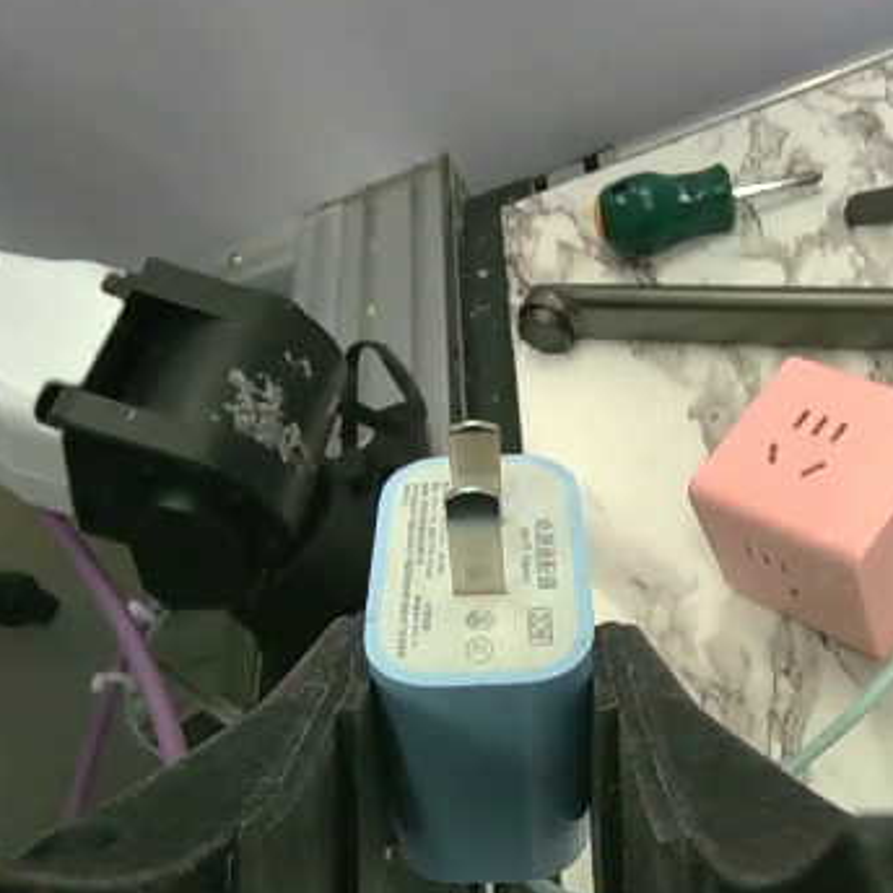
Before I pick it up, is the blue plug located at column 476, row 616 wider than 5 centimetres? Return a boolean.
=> false
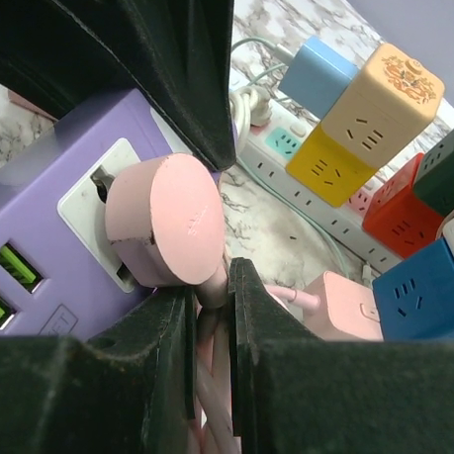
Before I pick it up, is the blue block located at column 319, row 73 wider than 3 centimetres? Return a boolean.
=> true
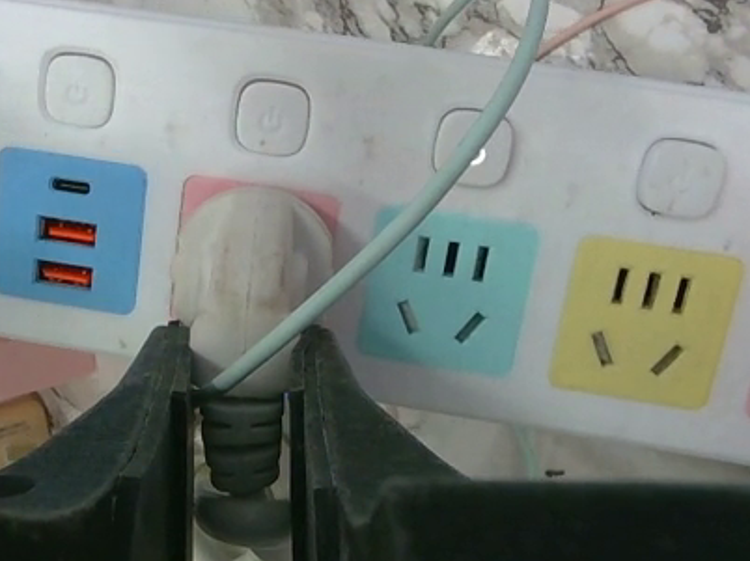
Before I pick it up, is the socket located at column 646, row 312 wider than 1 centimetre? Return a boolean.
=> true
